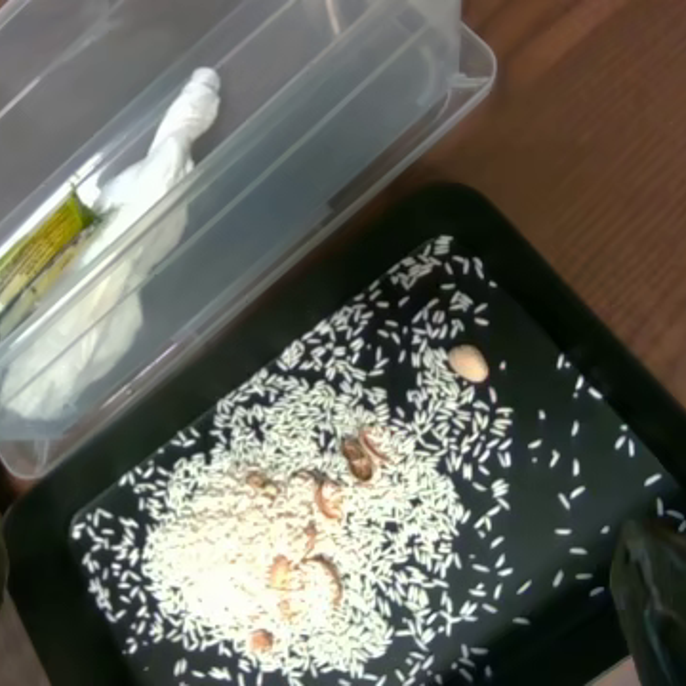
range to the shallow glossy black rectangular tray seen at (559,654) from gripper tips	20.1 centimeters
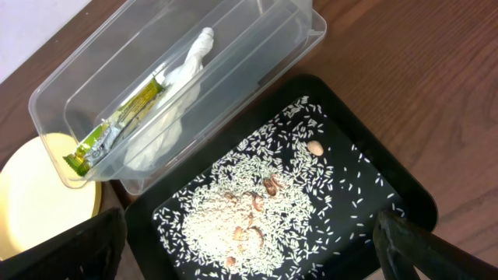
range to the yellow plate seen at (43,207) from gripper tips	39.5 centimeters
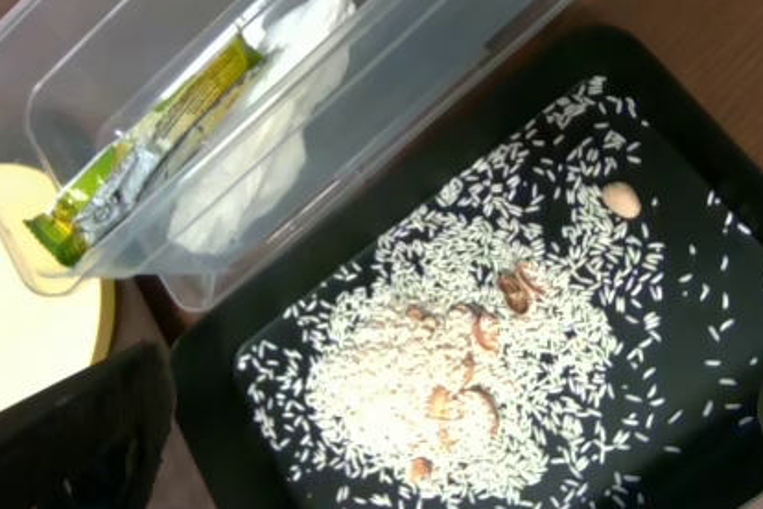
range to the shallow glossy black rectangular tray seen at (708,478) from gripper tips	20.2 centimeters
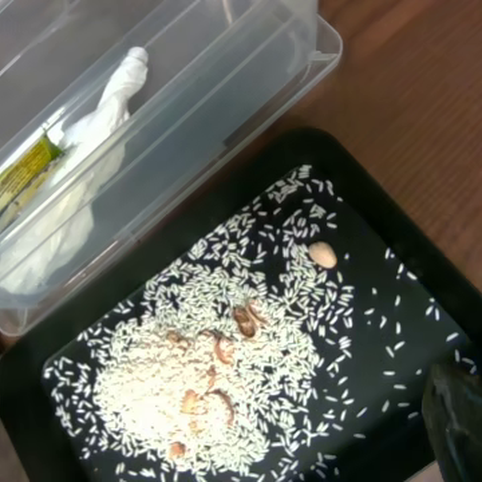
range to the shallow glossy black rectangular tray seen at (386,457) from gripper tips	20.2 centimeters
